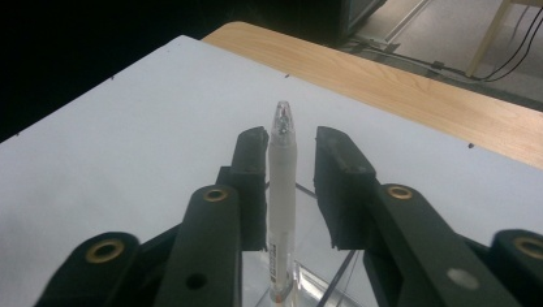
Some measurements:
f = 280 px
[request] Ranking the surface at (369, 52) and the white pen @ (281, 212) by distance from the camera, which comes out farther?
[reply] the surface at (369, 52)
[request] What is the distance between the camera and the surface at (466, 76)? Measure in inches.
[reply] 52.6 in
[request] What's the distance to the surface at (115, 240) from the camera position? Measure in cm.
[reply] 6.1 cm
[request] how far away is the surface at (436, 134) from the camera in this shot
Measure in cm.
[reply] 25.9 cm
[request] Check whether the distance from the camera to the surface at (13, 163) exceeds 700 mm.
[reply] no
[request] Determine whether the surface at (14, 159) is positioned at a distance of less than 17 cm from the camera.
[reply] no
